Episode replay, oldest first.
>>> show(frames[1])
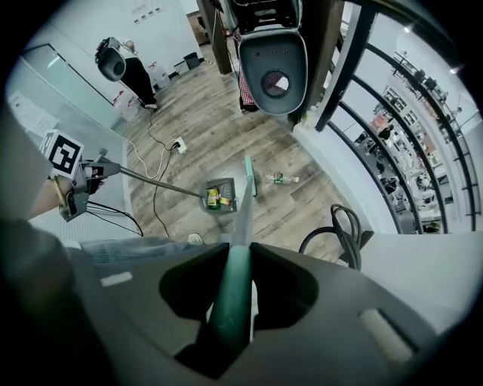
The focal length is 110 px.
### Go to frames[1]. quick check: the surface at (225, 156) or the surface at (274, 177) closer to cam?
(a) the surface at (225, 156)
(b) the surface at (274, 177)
(b) the surface at (274, 177)

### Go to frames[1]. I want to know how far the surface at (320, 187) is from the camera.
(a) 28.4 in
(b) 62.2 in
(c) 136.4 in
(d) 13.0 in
(a) 28.4 in

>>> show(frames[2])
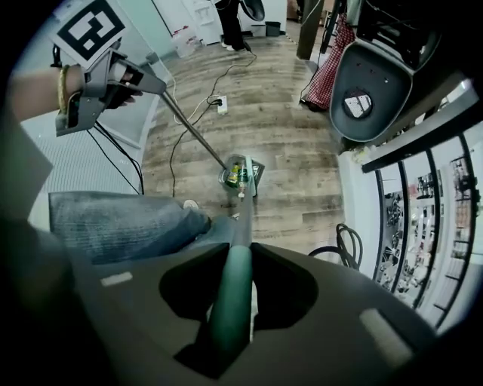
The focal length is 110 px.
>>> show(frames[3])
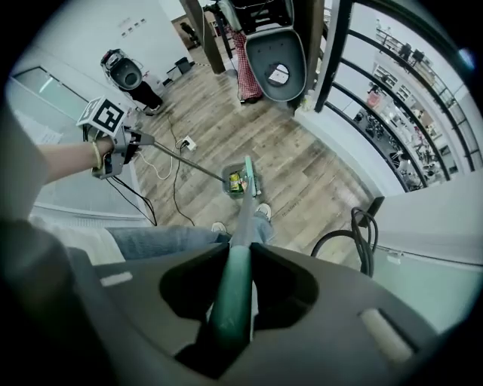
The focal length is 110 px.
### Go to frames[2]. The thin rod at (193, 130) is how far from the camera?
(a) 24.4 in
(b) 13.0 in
(b) 13.0 in

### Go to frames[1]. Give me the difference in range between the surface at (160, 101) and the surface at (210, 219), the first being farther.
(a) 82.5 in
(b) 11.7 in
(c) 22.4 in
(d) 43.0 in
(c) 22.4 in

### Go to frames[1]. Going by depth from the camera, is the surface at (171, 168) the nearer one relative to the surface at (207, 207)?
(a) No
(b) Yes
(a) No

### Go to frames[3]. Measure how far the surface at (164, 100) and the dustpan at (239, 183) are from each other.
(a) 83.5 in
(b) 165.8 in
(a) 83.5 in

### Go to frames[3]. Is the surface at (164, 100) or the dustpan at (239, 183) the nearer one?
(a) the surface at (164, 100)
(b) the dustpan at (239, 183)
(b) the dustpan at (239, 183)

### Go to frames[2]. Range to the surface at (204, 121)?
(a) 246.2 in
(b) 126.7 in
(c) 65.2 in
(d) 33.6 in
(d) 33.6 in

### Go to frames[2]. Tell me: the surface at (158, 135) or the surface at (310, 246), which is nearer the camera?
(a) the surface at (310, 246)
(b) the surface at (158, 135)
(a) the surface at (310, 246)

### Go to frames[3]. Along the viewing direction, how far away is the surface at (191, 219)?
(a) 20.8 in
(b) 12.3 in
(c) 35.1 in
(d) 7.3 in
(c) 35.1 in

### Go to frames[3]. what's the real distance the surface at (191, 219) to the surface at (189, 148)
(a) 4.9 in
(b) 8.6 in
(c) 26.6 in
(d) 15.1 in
(c) 26.6 in

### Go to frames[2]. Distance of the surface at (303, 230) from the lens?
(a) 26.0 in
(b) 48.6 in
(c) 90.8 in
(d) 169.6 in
(a) 26.0 in

